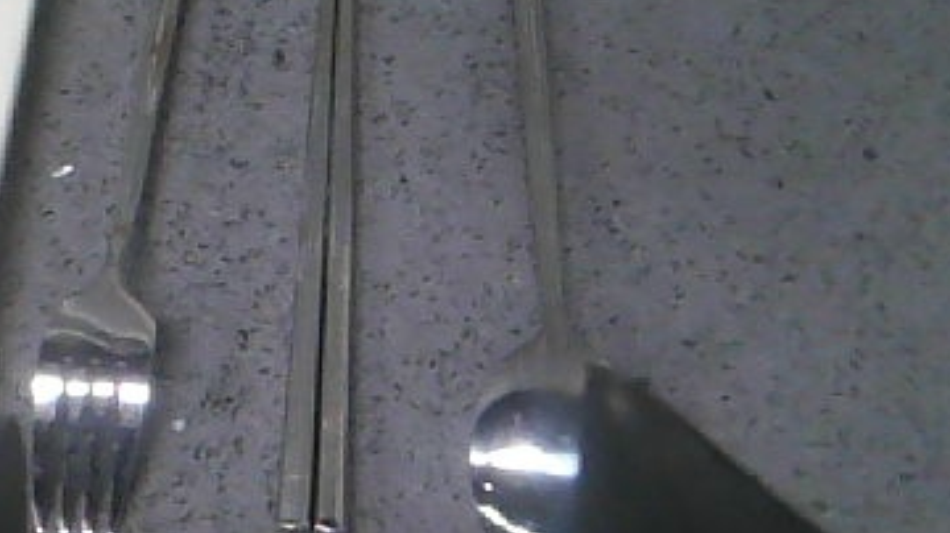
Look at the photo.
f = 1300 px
What is the remaining forward travel for the fingers to reach the fork @ (96,378)? Roughly is fine. About 15 cm.
how far do I still have to push forward to be even with the spoon @ (523,444)
Roughly is fine. Roughly 14 cm.
Is the target, the fork @ (96,378), left or right of where the fingers are? Left, I think.
Checking alignment with the spoon @ (523,444): does the arm go left or right? Right, as far as I can tell.
